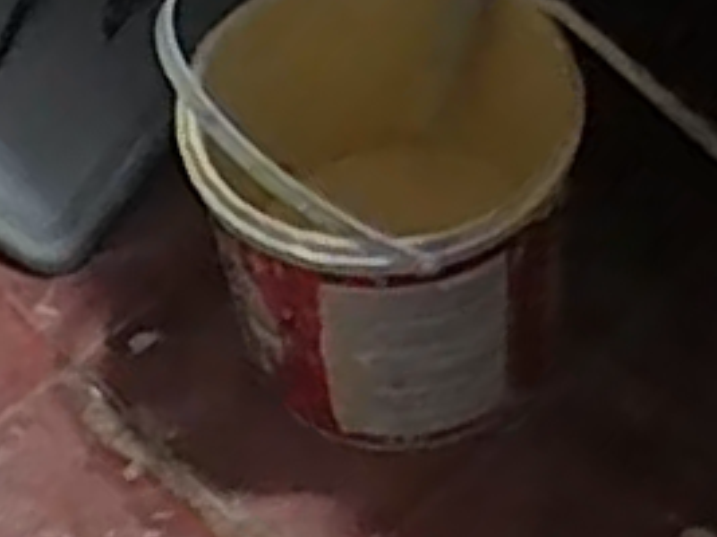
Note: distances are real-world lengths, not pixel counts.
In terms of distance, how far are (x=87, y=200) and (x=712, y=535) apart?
38.0 centimetres

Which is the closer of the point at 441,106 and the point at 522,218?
the point at 522,218

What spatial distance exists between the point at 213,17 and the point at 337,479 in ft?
0.836

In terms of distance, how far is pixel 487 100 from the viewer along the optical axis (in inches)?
31.26

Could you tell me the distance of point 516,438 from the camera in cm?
79.4

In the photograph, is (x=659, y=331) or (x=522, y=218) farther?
(x=659, y=331)

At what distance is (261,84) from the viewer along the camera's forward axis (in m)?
0.857

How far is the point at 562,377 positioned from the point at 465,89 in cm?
15.6

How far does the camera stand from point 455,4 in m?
0.735

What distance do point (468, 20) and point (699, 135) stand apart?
123mm

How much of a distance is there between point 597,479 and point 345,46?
0.261m

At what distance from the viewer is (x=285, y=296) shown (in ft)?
2.286

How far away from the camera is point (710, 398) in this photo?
0.785 m

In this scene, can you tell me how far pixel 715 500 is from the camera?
77.4 cm

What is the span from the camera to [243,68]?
0.850 meters

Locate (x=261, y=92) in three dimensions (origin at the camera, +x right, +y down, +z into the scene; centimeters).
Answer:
(-5.4, -9.9, 86.1)

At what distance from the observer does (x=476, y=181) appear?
2.806 ft

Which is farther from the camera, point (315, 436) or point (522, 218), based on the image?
point (315, 436)

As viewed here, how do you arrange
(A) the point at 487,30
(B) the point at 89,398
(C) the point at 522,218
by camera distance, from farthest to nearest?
(B) the point at 89,398, (A) the point at 487,30, (C) the point at 522,218

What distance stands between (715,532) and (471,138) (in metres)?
0.243

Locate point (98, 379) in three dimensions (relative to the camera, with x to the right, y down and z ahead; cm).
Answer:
(-14.2, 6.1, 83.3)

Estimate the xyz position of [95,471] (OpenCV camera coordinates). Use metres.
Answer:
(-0.138, 0.106, 0.797)

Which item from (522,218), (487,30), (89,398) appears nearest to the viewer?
(522,218)
